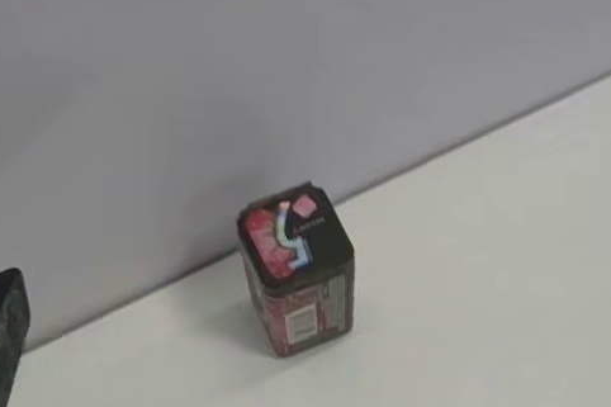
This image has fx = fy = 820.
Set the gripper width for the dark box: how wide is it (millimetres)? Answer in JSON.
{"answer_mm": 45}
How far from the camera would you say the dark box is (millimetres)? Answer in JSON.
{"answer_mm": 347}
